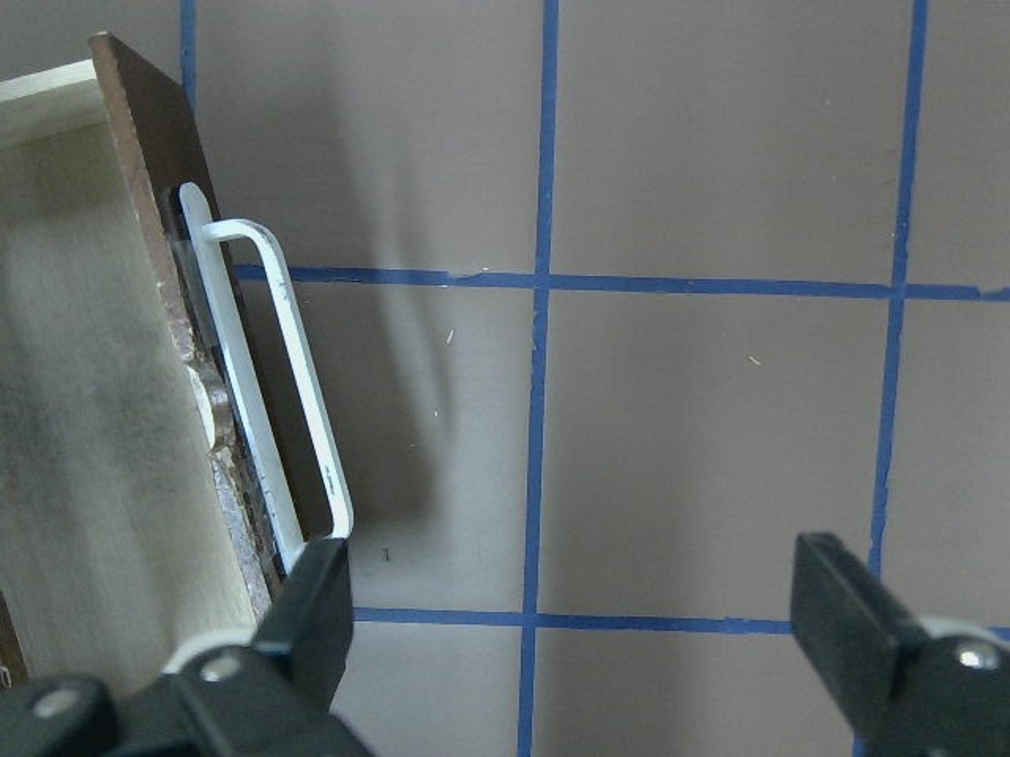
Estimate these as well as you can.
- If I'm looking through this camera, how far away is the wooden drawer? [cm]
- 44.6 cm from the camera.
